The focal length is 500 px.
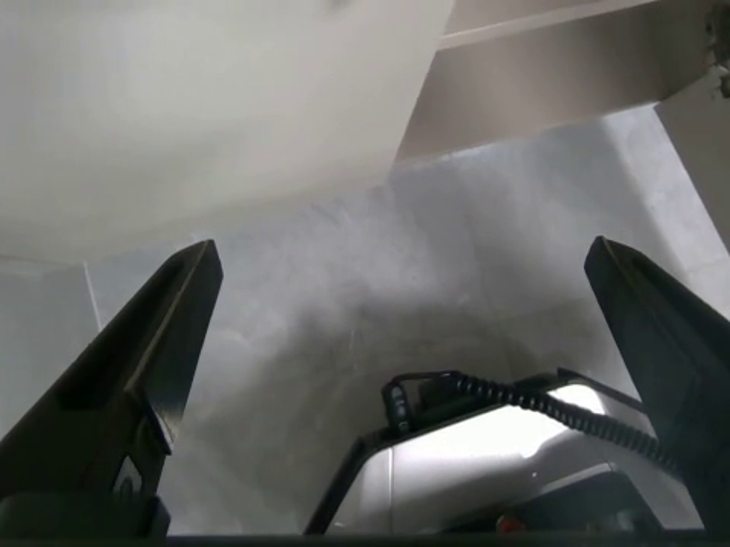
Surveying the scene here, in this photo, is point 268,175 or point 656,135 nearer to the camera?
point 268,175

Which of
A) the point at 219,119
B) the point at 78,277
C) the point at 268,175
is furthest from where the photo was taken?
the point at 78,277

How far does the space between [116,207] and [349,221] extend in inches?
13.89

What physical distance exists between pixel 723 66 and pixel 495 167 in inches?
11.89

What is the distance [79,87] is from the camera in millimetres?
234

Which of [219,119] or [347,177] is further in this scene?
[347,177]

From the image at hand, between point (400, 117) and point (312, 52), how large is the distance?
15.9cm

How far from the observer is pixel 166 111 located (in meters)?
0.283

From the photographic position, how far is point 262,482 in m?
0.721

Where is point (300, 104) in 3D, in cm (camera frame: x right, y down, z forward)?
(-4.2, -11.0, 32.4)

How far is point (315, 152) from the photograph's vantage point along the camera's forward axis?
1.448ft

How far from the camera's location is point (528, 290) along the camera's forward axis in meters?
0.757

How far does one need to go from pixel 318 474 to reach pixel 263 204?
15.83 inches

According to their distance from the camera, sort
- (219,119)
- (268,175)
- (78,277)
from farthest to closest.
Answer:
(78,277) > (268,175) > (219,119)

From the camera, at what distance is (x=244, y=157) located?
15.96 inches

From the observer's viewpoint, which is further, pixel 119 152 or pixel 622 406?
pixel 622 406

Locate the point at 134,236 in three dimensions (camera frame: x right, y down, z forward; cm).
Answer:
(-27.6, -4.5, 59.7)

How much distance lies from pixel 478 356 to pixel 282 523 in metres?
0.381

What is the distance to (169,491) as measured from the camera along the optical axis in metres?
0.710

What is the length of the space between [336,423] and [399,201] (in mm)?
342

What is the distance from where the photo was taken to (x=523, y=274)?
0.758 meters

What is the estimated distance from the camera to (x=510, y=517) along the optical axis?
49.4 cm

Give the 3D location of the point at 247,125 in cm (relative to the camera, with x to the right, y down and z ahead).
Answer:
(-7.9, -10.0, 33.6)
